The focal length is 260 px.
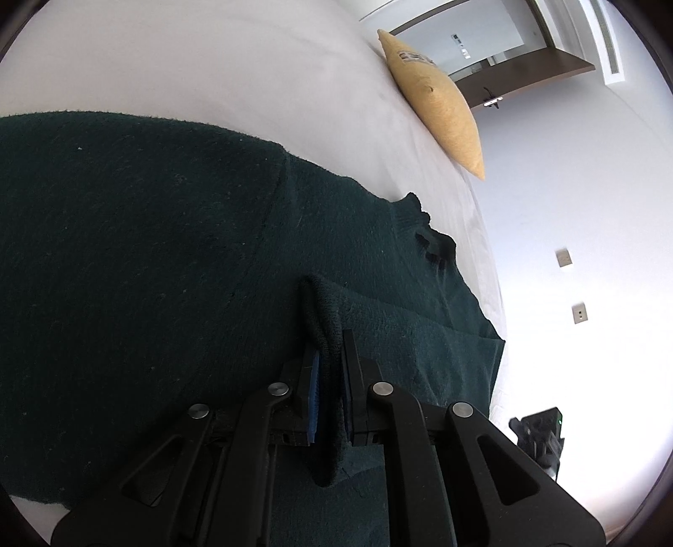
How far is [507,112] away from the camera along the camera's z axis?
5.101 ft

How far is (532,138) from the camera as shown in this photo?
1360 millimetres

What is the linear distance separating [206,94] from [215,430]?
194 millimetres

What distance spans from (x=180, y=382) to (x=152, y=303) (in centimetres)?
3.4

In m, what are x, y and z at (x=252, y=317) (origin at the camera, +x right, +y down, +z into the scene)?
(-0.036, 0.019, 0.114)

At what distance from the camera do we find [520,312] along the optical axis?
126.4cm

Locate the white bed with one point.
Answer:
(210, 63)

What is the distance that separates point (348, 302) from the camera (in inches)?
5.87

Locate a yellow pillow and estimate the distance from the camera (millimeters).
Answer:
(438, 105), 475 millimeters

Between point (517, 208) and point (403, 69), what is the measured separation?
1.482m

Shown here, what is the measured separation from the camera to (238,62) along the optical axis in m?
0.156

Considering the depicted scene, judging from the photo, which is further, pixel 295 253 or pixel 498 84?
pixel 498 84

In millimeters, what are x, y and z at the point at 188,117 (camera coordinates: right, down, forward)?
(-89, -100, 122)

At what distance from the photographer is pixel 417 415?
0.219ft

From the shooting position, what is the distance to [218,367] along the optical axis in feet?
0.318

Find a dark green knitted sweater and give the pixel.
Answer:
(147,253)

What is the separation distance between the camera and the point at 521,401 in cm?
108.3

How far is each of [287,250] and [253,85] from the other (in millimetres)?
154

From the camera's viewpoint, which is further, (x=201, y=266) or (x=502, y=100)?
(x=502, y=100)

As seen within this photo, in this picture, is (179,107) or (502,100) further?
(502,100)
